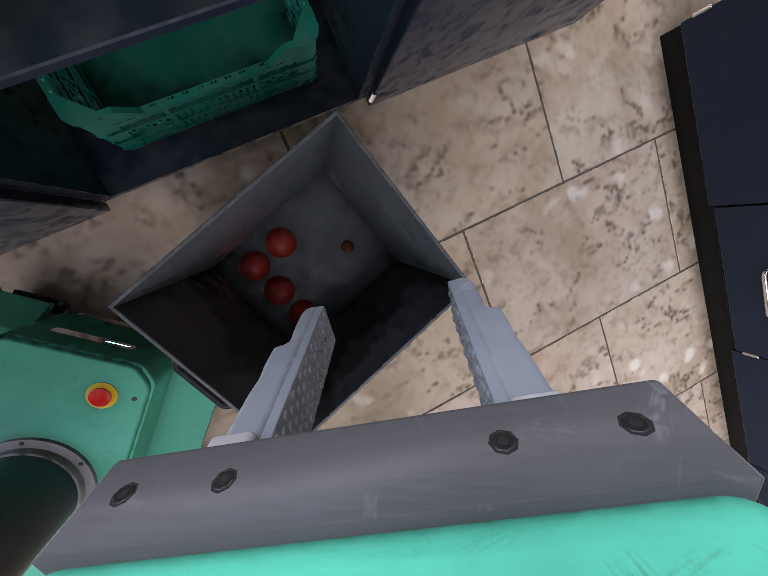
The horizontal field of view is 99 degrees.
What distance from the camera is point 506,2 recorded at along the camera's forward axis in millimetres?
489

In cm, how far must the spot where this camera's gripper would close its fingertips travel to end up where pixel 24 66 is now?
40.4

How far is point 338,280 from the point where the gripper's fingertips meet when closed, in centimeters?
71.4

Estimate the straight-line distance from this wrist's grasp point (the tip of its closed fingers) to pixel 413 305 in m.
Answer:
0.42

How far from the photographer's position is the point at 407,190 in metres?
0.86

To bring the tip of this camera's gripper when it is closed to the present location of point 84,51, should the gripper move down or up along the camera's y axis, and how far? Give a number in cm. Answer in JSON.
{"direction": "up", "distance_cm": 22.6}

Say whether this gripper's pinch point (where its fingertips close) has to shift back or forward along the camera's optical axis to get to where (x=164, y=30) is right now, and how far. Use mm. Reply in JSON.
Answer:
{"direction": "forward", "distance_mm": 161}

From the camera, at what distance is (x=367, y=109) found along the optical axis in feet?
2.64

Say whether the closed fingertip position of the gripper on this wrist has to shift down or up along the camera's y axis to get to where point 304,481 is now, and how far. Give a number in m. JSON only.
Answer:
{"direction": "down", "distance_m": 0.022}

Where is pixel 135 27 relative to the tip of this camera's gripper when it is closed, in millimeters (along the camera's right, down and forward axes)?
(-231, -251, 149)

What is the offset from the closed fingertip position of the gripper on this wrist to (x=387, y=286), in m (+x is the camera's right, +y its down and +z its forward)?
(0.006, -0.015, 0.600)

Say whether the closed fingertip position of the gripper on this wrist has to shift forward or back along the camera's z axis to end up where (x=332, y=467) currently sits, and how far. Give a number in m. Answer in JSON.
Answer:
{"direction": "back", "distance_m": 0.095}

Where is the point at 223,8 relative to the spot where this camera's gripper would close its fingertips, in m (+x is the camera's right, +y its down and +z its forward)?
(-0.159, -0.283, 0.166)

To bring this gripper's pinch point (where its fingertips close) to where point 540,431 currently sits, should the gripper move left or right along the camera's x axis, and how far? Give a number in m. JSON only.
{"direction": "right", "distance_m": 0.024}

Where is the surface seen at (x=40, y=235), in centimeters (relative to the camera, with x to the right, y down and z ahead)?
(-62.4, -9.5, 59.4)

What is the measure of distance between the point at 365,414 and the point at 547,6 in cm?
99.9

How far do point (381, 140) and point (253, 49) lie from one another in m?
0.33

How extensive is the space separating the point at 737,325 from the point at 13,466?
1.78 metres

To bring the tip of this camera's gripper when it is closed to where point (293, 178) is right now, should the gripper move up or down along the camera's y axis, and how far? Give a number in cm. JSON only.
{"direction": "up", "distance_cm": 20.0}

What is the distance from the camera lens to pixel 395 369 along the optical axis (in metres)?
0.94
